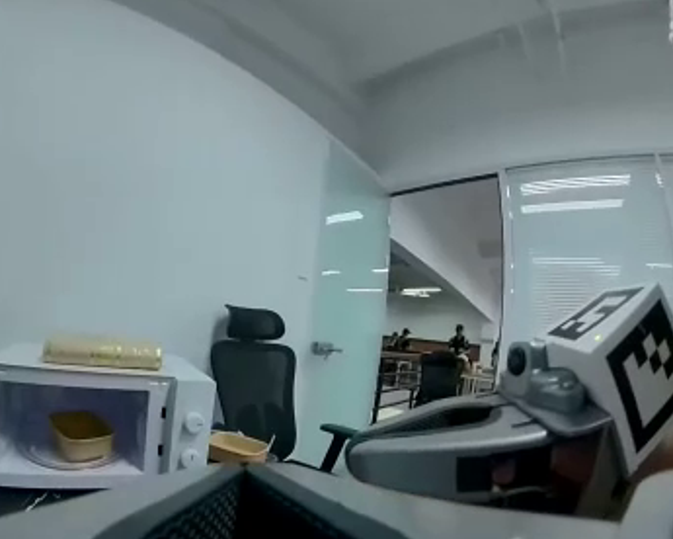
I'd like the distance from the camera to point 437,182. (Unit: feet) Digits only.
8.3

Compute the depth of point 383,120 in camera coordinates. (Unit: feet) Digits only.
9.7

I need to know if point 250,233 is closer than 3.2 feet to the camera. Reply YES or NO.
NO

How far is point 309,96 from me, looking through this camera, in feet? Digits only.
7.3

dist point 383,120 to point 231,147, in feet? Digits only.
6.6

